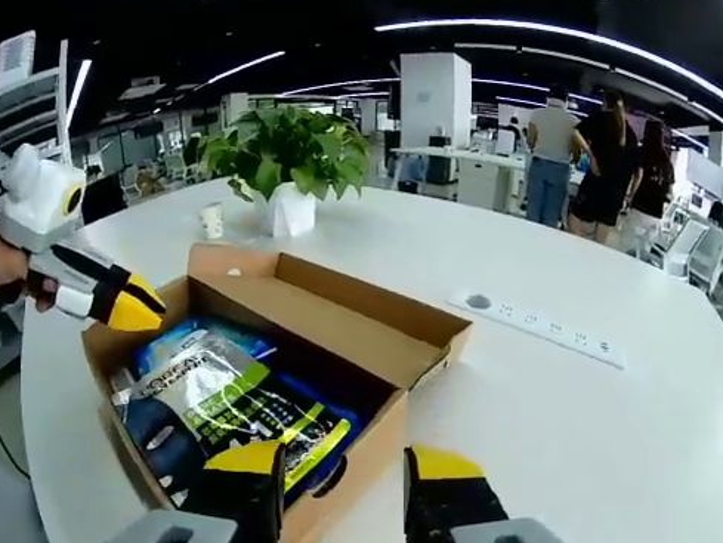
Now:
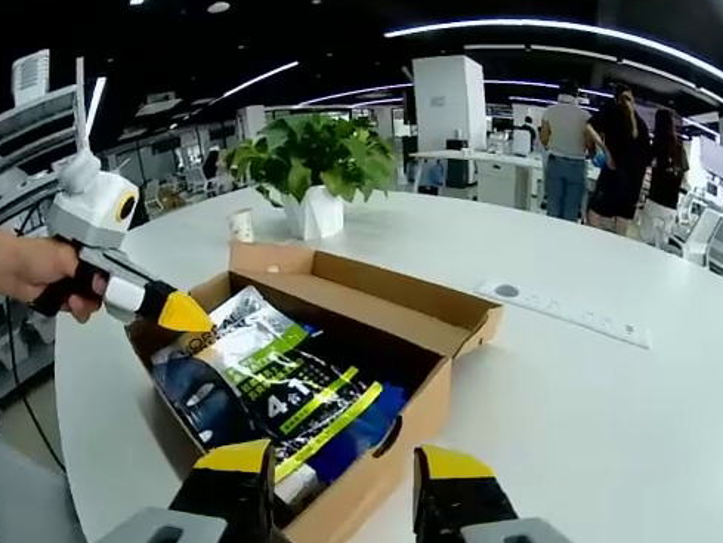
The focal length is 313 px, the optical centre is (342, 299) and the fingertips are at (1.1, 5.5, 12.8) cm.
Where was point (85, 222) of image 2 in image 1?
[29, 230]
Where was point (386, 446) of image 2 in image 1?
[330, 485]
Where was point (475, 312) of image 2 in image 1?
[442, 329]
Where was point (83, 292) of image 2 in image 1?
[36, 292]
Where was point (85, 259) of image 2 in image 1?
[32, 267]
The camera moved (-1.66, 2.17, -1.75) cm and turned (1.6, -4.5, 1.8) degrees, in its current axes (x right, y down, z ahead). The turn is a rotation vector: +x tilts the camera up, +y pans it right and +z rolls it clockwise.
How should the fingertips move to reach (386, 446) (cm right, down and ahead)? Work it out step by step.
In image 1: (330, 485)
Lens distortion: too large to triangulate
Estimated depth ≈ 15.9 cm
Right of the camera ≈ 2.5 cm
Down from the camera ≈ 8.1 cm
From the fingertips = (right, down, depth) - fingertips = (2.5, 8.1, 15.9) - (1.1, 5.5, 12.8) = (1.4, 2.6, 3.1) cm
Would the fingertips close on that exact spot? no
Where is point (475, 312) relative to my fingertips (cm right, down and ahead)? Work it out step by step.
In image 1: (442, 329)
Lens distortion: small
Without the rotation = (442, 329) rotated by (-1.6, 4.5, -1.8) degrees = (471, 335)
Parallax in y = 335 - 312 = 23 px
Pixels from centre = 335 - 299 = 36 px
Depth = (focal length * move down - pixels from centre * move ahead) / parallax = (313 * 2.17 - 36 * (-1.75)) / 23 = (679.21 - (-63)) / 23 = 742.21 / 23 = 32.3 cm
Right of the camera ≈ 14.7 cm
Down from the camera ≈ 1.5 cm
From the fingertips = (right, down, depth) - fingertips = (14.7, 1.5, 32.3) - (1.1, 5.5, 12.8) = (13.6, -4.0, 19.5) cm
Would the fingertips close on that exact spot? no
